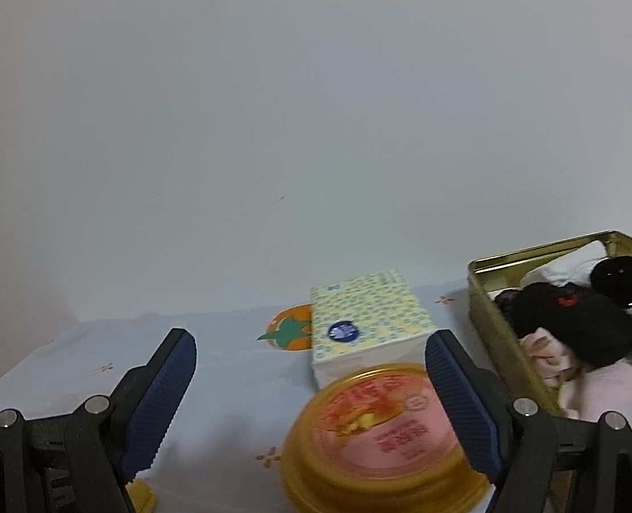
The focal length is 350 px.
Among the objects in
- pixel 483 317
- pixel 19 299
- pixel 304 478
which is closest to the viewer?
pixel 304 478

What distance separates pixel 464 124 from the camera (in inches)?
12.97

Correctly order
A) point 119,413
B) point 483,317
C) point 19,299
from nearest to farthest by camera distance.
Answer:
1. point 119,413
2. point 483,317
3. point 19,299

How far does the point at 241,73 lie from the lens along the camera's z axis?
1.138ft

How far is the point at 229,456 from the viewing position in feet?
0.72

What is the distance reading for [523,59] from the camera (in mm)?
286

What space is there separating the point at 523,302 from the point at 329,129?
261 millimetres

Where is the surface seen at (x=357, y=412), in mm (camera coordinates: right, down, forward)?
(23, 84, 173)

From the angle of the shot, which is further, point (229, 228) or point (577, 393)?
point (229, 228)

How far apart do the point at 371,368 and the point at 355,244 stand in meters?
0.22

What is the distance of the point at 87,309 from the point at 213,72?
1.483 feet

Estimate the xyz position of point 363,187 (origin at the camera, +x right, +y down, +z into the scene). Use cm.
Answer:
(5.3, -7.6, 38.0)

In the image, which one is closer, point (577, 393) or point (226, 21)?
point (577, 393)

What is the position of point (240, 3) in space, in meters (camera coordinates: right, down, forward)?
(-0.084, -0.283, 0.307)

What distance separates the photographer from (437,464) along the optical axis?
128mm

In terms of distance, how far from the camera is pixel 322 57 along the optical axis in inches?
12.88

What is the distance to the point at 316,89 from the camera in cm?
34.4

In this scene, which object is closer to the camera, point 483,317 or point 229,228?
point 483,317

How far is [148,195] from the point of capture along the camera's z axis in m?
0.42

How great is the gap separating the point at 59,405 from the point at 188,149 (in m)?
0.35

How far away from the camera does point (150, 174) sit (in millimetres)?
412

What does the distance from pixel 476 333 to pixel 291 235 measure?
23.7 cm

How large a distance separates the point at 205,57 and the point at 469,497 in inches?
17.92
